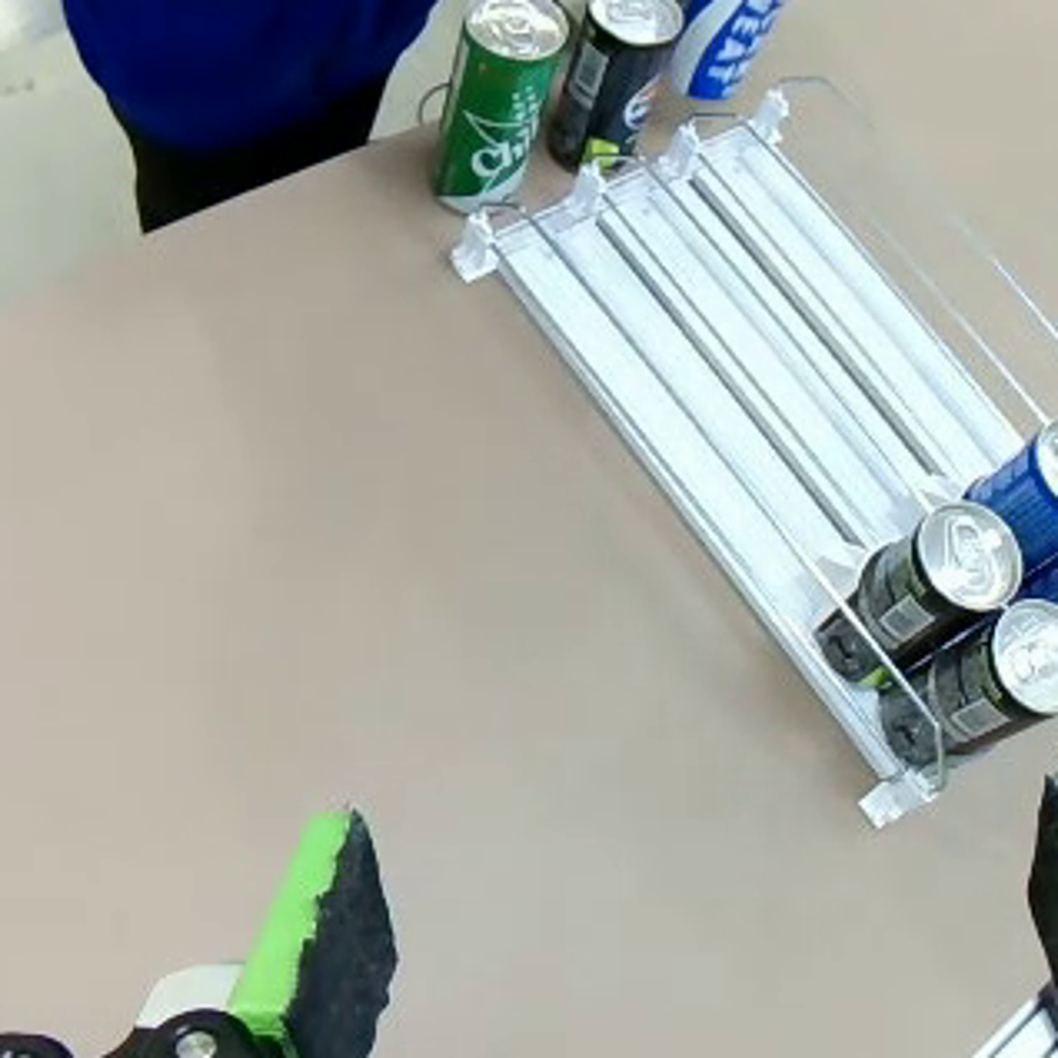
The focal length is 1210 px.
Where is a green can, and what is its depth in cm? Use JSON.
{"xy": [510, 41], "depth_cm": 56.1}
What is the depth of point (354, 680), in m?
0.55
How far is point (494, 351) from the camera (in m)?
0.64
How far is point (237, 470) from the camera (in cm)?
57.0
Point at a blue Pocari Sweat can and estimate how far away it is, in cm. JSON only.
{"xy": [733, 8], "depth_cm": 64.6}
